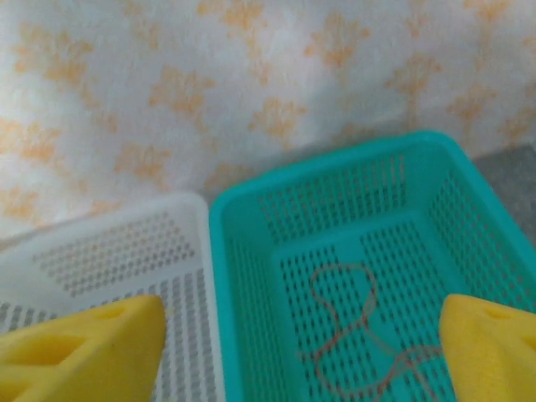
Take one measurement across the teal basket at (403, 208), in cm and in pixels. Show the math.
Real span ~ 20.9 cm
Opposite edges: (343, 150), (403, 349)
Apparent span = sqrt((403 - 343)**2 + (349 - 150)**2) = 208 px
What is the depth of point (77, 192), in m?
0.377
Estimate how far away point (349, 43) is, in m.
0.318
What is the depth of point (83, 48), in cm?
26.9
